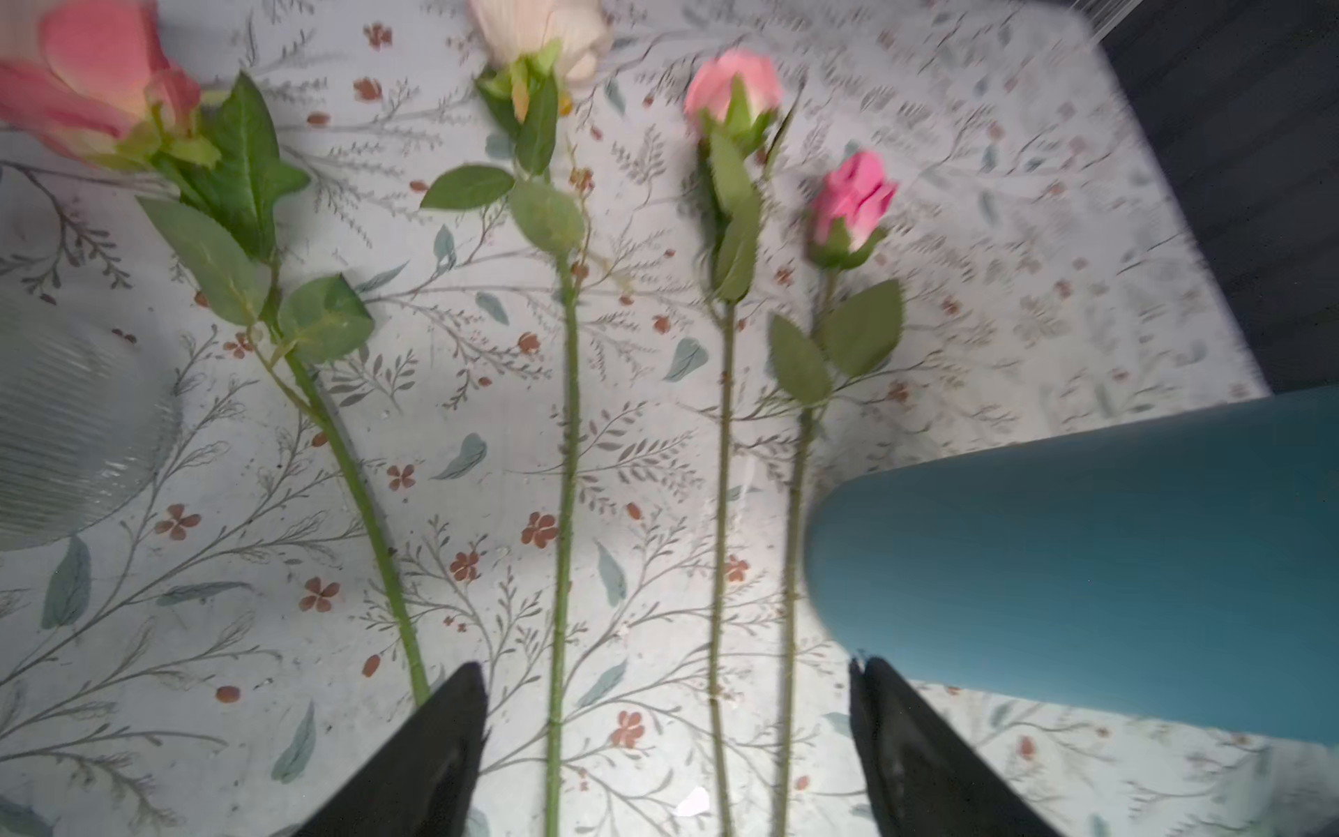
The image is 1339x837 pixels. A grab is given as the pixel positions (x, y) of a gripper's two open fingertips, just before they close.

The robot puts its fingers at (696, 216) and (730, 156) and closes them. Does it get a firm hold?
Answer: No

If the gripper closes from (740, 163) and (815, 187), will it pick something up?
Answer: No

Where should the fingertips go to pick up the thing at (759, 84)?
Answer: [[685, 215], [762, 225]]

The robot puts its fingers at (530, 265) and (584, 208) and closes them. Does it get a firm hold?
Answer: Yes

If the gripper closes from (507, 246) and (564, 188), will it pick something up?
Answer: Yes

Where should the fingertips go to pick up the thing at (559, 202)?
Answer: [[536, 274], [559, 181]]

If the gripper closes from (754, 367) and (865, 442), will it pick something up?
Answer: No

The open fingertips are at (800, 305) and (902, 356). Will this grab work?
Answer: Yes

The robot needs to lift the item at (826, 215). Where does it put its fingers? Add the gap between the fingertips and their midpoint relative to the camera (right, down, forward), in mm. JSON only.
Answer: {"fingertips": [[803, 276], [897, 364]], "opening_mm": 83, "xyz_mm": [120, -61, 311]}

